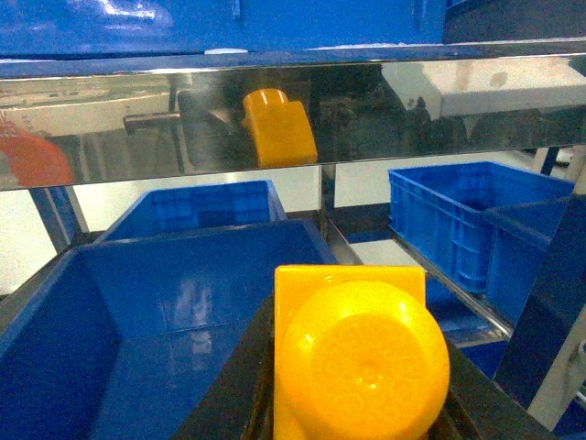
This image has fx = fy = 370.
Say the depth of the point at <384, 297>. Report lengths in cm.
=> The distance between the lens and the point at <384, 297> is 6.7 centimeters.
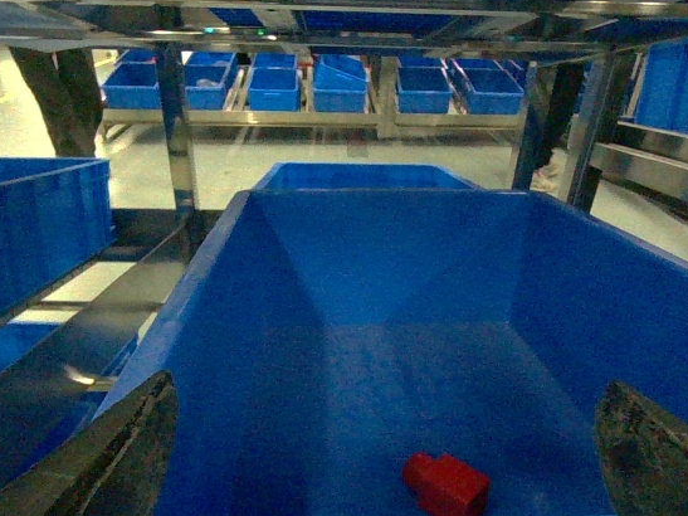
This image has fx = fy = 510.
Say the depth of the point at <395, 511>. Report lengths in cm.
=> The distance between the lens and the point at <395, 511> is 35.9 centimeters.
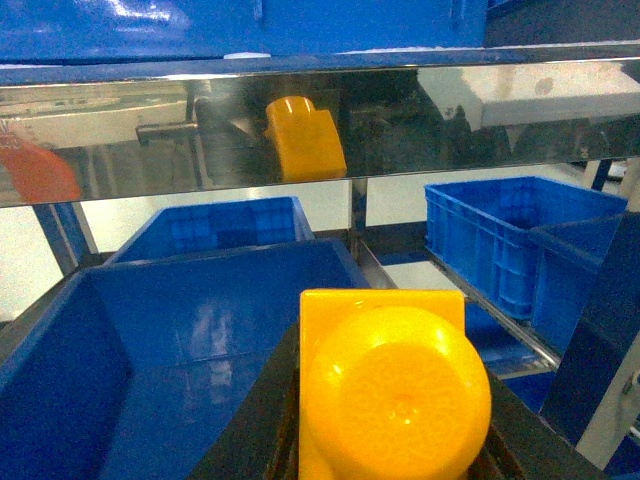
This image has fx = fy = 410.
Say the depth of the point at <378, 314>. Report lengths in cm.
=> The distance between the lens and the point at <378, 314> is 7.0 centimeters.
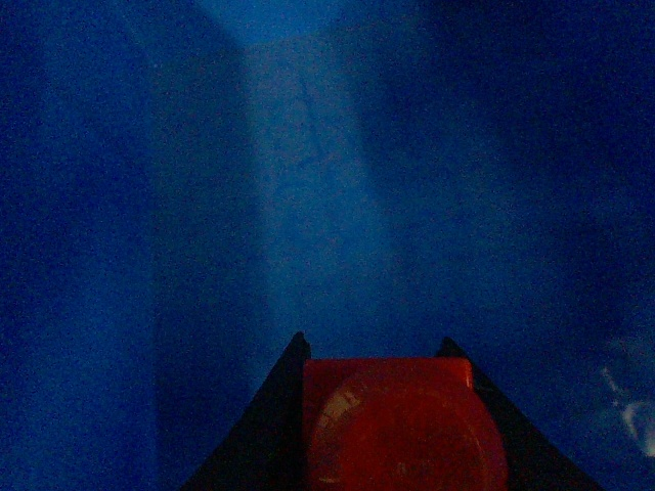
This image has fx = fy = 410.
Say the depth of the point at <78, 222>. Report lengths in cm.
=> The distance between the lens and the point at <78, 222> is 20.3 centimeters.
